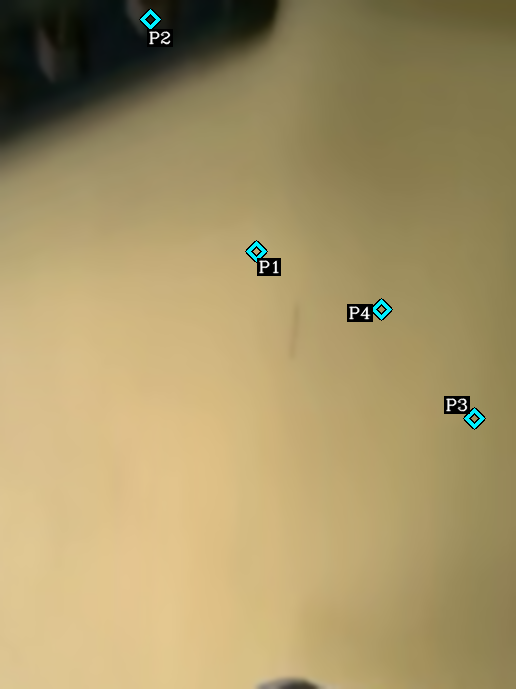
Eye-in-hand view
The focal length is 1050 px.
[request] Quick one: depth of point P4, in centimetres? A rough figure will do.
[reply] 11 centimeters
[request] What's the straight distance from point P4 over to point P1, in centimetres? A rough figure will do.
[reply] 2 centimeters
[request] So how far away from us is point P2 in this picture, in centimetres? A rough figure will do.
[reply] 11 centimeters
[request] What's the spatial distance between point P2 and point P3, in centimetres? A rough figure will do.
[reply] 5 centimeters
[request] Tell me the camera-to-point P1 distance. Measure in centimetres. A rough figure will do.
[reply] 12 centimeters
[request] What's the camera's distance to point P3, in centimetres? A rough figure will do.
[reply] 10 centimeters
